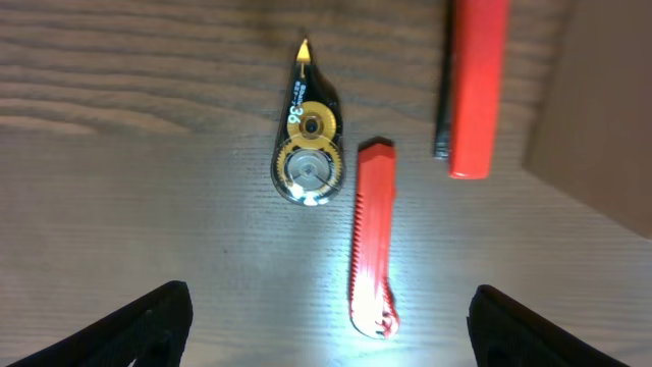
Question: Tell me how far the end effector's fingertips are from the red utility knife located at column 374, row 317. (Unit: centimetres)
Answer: It's 16.6 centimetres.

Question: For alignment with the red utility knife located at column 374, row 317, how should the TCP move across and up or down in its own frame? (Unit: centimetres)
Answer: Shift 3.5 centimetres right and 12.4 centimetres down.

